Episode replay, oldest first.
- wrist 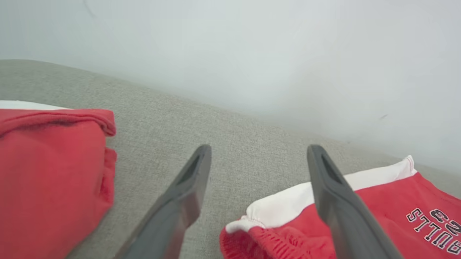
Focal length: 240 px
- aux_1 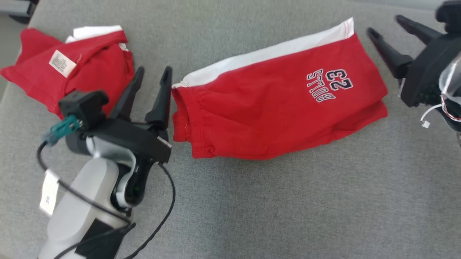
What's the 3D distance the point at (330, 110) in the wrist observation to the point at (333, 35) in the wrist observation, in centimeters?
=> ~15.2 centimeters.
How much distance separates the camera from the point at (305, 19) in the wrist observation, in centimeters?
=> ~37.4 centimeters.
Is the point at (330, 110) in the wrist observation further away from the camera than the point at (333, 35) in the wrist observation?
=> Yes.
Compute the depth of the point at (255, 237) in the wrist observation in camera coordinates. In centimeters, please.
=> ~13.6 centimeters.
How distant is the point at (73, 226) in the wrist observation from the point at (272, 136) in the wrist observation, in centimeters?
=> ~22.2 centimeters.
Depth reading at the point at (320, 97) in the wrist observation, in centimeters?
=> ~45.6 centimeters.
